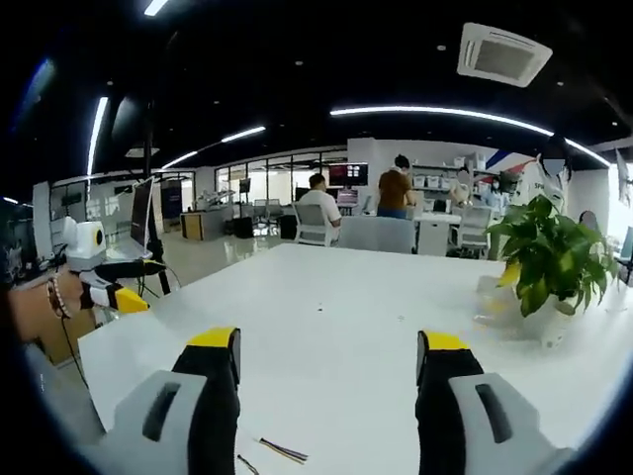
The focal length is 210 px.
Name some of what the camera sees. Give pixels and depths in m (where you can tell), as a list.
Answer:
- potted green plant (549,259)
- table (336,297): 0.603 m
- cables (283,451)

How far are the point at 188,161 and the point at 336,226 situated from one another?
5613 millimetres

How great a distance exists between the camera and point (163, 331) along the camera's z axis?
375 mm

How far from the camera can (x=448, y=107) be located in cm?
280.6

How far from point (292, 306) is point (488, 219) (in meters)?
2.762

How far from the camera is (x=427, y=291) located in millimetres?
602

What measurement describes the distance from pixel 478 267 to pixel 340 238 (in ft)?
2.670

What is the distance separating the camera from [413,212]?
2.626 m

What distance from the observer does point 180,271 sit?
8.814 ft

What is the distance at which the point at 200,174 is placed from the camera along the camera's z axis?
558.9 centimetres

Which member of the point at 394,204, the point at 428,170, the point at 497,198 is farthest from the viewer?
the point at 428,170

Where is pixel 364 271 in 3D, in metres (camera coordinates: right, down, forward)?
(0.157, 0.118, 0.800)

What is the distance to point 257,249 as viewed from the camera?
3.906m

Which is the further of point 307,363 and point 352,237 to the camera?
point 352,237

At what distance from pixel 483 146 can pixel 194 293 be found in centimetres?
643.7

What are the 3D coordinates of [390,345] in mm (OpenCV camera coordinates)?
(137, 216, 379)

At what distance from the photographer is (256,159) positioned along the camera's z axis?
232.36 inches

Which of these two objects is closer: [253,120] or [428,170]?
[253,120]
